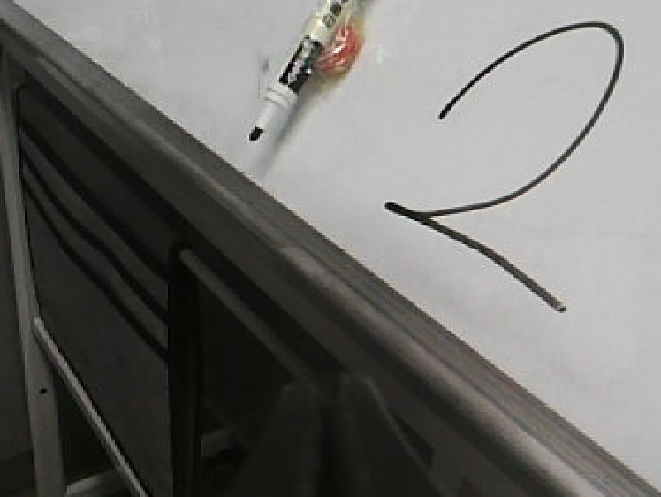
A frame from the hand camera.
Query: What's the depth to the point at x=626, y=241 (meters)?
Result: 0.297 meters
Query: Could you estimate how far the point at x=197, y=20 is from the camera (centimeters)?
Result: 54.2 centimeters
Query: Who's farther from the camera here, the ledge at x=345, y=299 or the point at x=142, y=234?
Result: the point at x=142, y=234
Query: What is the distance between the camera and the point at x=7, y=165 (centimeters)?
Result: 102.5 centimeters
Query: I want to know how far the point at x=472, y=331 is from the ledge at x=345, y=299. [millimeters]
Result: 61 millimeters
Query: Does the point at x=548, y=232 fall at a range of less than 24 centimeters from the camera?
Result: no
